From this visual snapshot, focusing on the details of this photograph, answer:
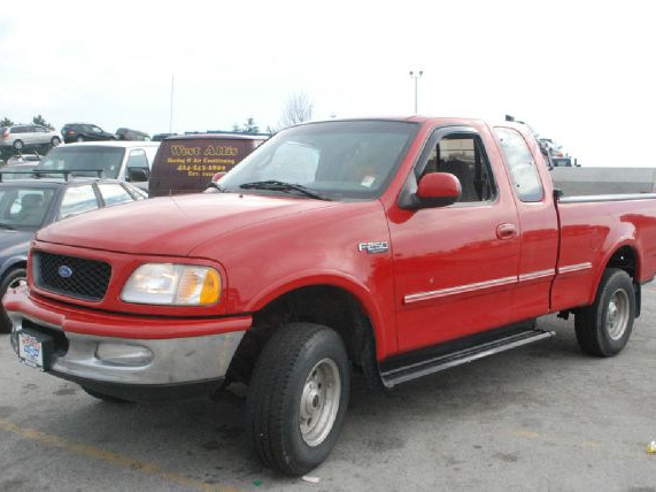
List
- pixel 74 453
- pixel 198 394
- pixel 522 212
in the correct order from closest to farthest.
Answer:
pixel 198 394, pixel 74 453, pixel 522 212

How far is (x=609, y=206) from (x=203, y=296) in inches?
156

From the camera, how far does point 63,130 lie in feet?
130

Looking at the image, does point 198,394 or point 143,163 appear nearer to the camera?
point 198,394

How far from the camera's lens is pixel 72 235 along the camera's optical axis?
375 cm

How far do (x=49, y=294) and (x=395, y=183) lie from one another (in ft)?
6.60

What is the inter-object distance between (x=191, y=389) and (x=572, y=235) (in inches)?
133

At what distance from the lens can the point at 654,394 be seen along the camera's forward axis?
5.16m

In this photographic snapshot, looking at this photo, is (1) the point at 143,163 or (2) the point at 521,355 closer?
(2) the point at 521,355

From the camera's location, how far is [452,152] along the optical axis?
16.3 ft

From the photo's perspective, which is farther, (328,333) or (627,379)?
(627,379)

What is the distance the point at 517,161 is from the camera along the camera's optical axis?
5.35 metres

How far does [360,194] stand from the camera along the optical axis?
13.9 ft

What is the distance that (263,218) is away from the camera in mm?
3665

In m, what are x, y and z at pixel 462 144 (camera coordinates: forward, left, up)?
(5.00, -0.94, 0.71)

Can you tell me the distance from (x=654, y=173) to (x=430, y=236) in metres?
3.90

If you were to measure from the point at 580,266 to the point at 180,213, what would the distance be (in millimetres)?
3313

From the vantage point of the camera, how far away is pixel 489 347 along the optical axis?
496cm

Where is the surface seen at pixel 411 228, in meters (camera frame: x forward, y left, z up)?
(4.21, -0.49, 0.10)

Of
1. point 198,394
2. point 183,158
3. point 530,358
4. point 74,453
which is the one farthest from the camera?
point 183,158

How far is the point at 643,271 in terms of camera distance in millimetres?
6510

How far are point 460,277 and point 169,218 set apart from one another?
1856 mm

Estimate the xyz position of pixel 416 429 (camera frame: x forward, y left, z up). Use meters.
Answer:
(4.44, -0.55, -1.13)
